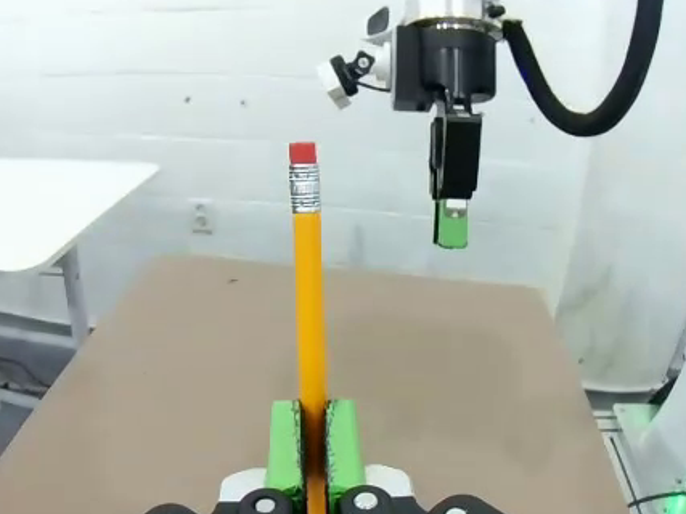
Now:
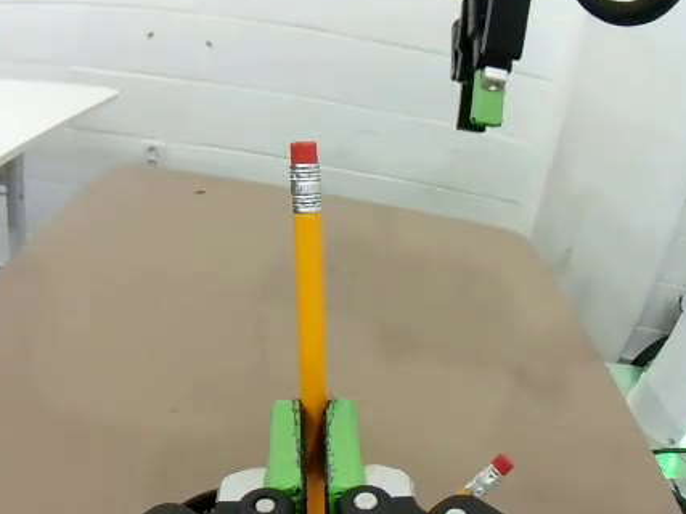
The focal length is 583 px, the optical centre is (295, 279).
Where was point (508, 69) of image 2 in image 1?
[467, 199]
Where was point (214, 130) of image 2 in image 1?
[256, 186]
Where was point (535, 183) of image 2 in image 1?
[570, 209]
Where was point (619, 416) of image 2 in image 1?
[601, 479]
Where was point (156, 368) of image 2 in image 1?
[193, 463]
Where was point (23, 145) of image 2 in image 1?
[73, 239]
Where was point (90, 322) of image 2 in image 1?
[139, 423]
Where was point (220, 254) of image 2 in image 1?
[249, 347]
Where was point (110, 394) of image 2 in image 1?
[156, 488]
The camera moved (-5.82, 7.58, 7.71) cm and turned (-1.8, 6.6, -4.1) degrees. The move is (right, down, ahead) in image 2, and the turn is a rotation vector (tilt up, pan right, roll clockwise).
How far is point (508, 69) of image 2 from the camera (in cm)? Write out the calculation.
In image 1: (467, 199)
Lens distortion: too large to triangulate
Depth ≈ 36.6 cm
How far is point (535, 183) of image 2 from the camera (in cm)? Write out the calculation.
In image 1: (570, 209)
Lens distortion: too large to triangulate
Depth ≈ 160.2 cm
